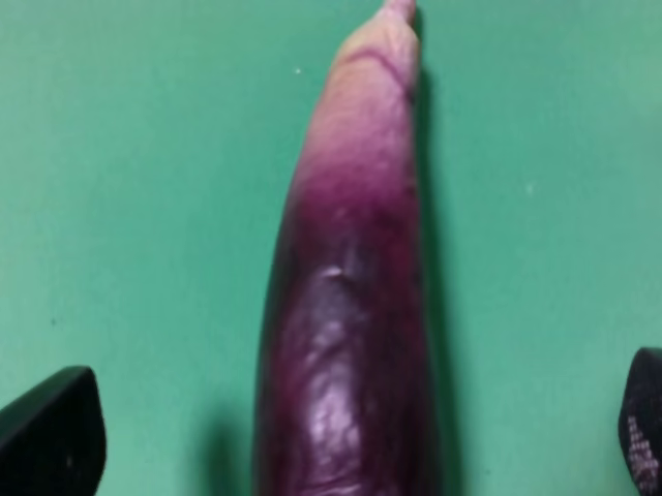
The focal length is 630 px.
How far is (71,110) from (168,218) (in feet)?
0.15

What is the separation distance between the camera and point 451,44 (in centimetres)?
19.9

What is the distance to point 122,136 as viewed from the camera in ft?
0.61

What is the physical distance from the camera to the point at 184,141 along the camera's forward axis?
18.6cm

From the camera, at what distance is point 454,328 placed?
0.17m

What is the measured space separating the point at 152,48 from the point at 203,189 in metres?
0.05

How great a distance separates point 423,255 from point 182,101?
3.35 inches

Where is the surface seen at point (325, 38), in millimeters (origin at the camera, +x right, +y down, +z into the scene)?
(-1, -64, 198)

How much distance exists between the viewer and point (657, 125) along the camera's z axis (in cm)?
19.2

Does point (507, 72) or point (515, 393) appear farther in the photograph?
point (507, 72)

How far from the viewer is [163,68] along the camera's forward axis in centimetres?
19.3

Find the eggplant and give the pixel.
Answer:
(348, 311)

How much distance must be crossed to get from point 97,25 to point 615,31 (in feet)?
0.53

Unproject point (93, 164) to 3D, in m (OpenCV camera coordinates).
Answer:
(-0.068, -0.023, 0.182)

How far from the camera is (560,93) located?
0.637ft

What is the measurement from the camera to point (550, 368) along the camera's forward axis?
0.554ft
